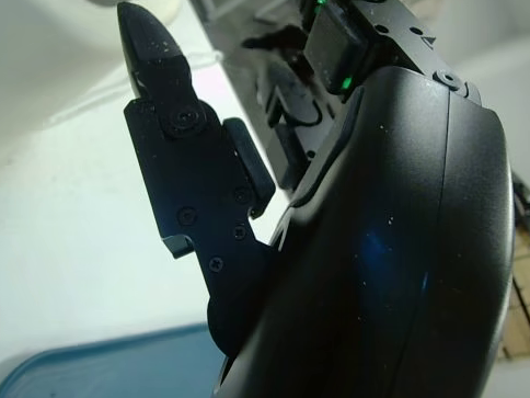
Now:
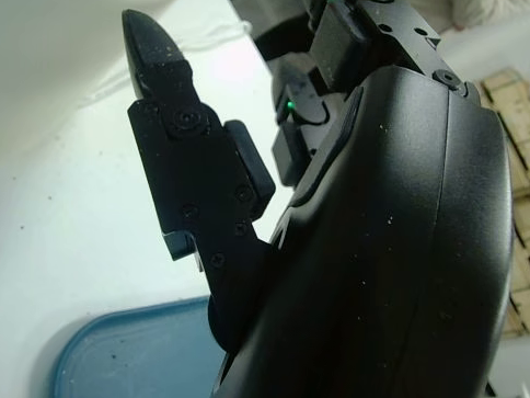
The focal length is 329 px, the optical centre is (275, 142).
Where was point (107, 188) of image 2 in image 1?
[60, 215]
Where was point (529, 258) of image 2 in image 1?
hidden
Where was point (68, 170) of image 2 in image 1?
[19, 196]
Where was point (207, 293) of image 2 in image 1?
[156, 327]
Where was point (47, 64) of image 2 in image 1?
[10, 97]
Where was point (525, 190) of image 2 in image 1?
hidden
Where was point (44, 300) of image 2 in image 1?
out of view
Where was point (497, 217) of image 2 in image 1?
on the gripper
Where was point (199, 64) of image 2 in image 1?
hidden
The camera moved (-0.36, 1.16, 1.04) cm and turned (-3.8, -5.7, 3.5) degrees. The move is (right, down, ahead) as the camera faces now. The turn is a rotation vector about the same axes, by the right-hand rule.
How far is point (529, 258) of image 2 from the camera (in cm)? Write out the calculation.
Same point in image 1: hidden, so can't triangulate
Estimated depth ~ 254.0 cm
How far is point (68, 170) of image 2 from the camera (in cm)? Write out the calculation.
Same point in image 1: (19, 196)
Lens distortion: small
With the camera's turn undone = (19, 196) rotated by (3.8, 5.7, -3.5) degrees = (73, 184)
Disparity in y = 184 - 170 = 14 px
Pixels from centre = 184 - 142 = 42 px
Depth = (focal length * move down - pixels from centre * move ahead) / disparity = (329 * 1.16 - 42 * 1.04) / 14 = (381.64 - 43.68) / 14 = 337.96 / 14 = 24.1 cm
